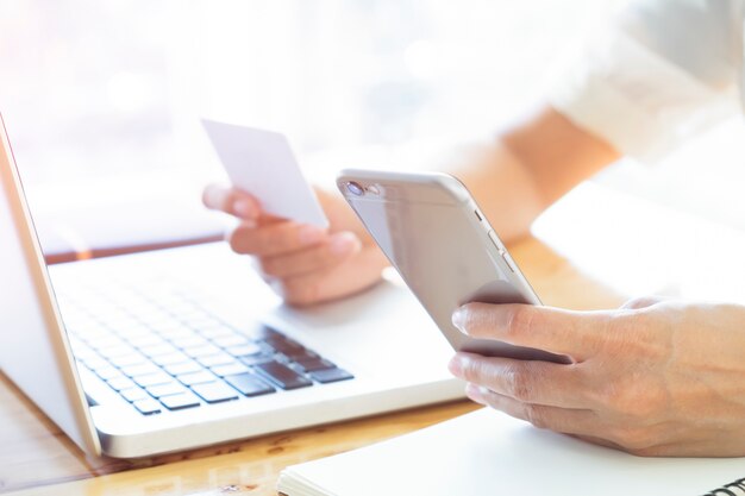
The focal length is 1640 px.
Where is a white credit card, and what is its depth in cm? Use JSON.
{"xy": [265, 170], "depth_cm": 93.6}
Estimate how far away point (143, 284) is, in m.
1.011
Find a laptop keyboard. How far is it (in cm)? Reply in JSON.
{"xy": [183, 352], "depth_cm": 87.1}
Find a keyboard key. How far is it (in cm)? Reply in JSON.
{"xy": [282, 376], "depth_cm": 83.2}
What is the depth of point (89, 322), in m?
0.933
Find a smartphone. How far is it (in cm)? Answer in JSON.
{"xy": [442, 250], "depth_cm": 73.6}
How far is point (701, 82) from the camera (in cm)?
112.5
